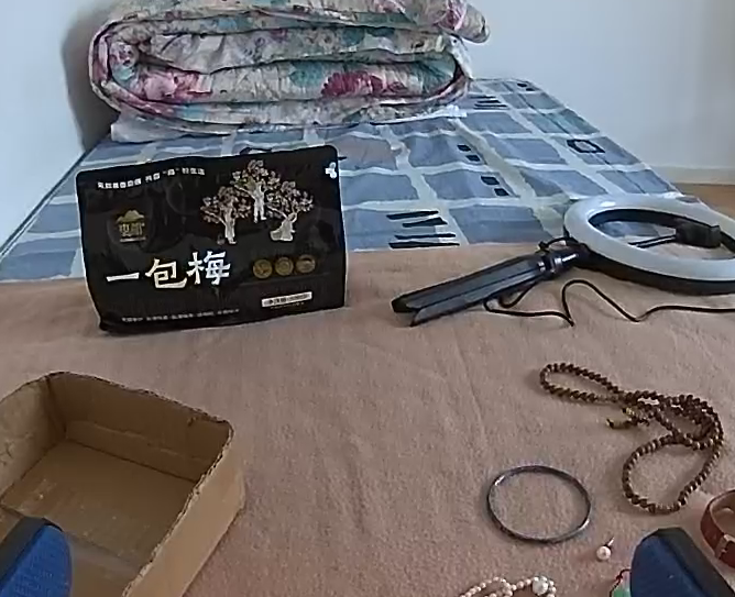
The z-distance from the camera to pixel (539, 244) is 71.1 cm.
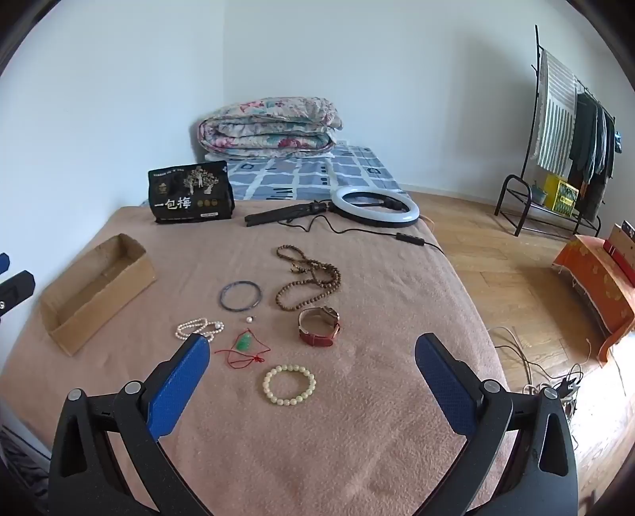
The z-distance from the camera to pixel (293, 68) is 122.0 cm.
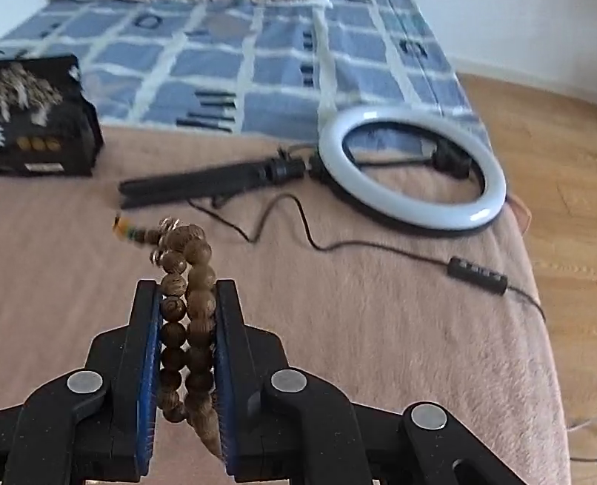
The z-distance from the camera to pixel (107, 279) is 40.0 cm.
